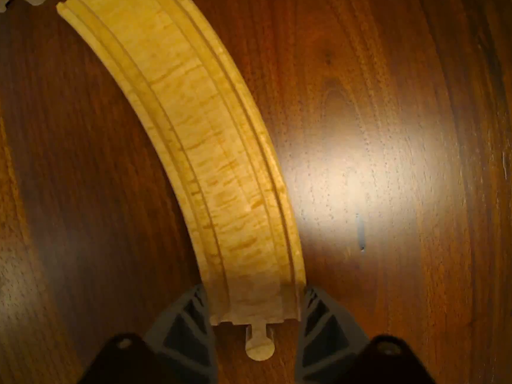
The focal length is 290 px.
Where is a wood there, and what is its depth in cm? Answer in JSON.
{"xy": [149, 33], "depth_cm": 9.3}
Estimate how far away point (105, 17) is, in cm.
9.5
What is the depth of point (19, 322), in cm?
12.4
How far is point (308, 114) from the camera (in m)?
0.113
